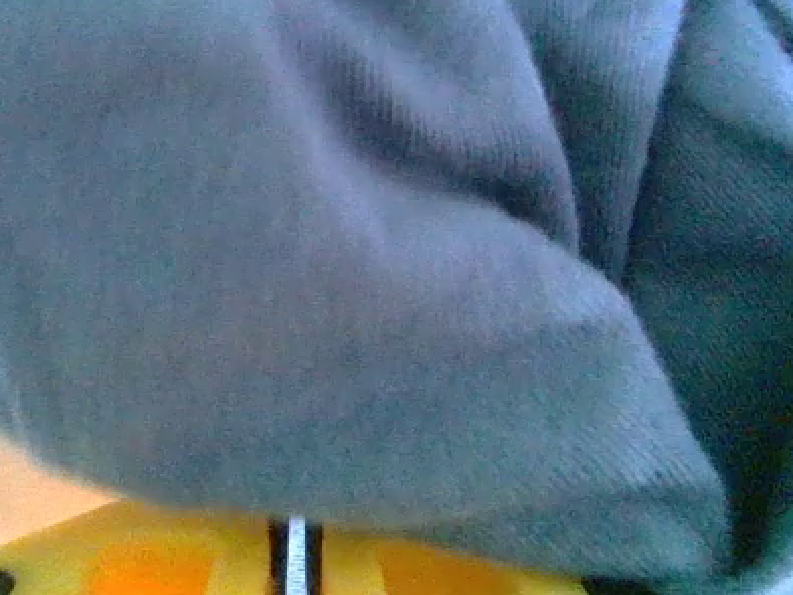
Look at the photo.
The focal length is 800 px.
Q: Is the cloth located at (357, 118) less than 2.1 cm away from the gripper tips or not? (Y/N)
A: N
